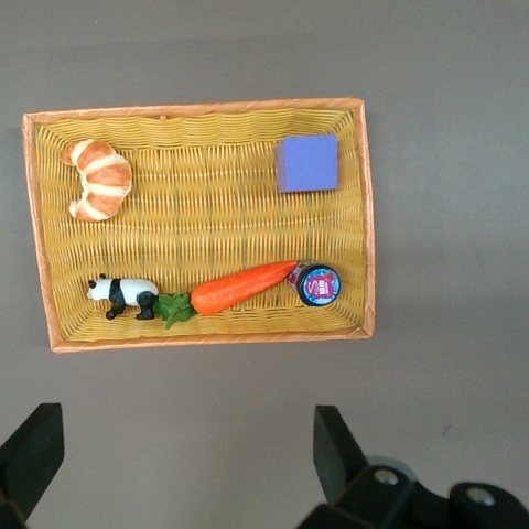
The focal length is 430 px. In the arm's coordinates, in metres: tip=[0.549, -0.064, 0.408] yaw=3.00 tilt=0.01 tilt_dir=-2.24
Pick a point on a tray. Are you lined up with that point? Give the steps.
Tray: pixel (205, 215)
Spot straight below the gripper: (205, 295)
Offset right in the picture ≈ 0.002 m
Offset up in the picture ≈ 0.101 m
Picture right, in the arm's axes = (cos(yaw), sin(yaw)) = (cos(3.00), sin(3.00)) = (-0.990, 0.141)
Picture up, in the arm's axes = (-sin(yaw), cos(yaw)) = (-0.141, -0.990)
Move = offset right · picture right + offset up · picture up = 0.002 · (-0.990, 0.141) + 0.101 · (-0.141, -0.990) = (-0.016, -0.100) m
Goal = tip + move = (0.549, -0.064) + (-0.016, -0.100) = (0.533, -0.164) m
Length of the move = √((-0.016)² + (-0.100)²) = 0.101 m
Lined up (within 0.02 m)? 0.101 ≥ 0.02, so no
